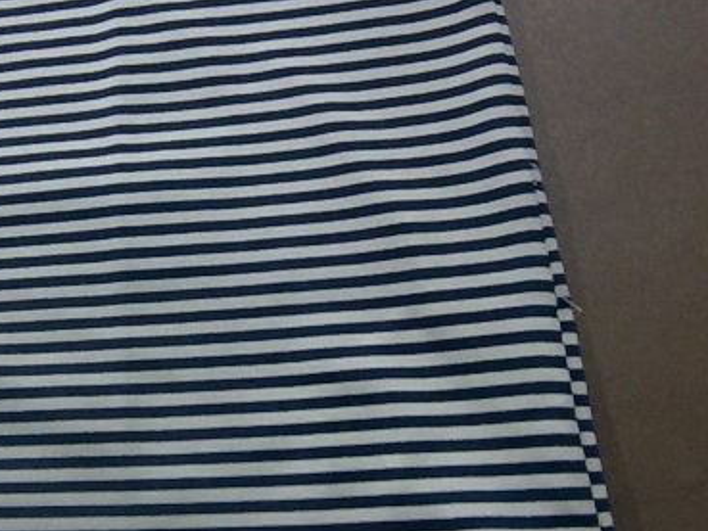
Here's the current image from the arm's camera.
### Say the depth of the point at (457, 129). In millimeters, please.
249 millimeters.

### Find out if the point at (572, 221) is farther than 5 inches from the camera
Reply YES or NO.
YES.

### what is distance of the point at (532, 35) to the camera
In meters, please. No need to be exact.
0.26 meters.

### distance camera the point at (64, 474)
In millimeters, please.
234 millimeters.

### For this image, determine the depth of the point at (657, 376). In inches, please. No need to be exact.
9 inches.

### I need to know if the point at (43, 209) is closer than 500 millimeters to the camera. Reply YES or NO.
YES.

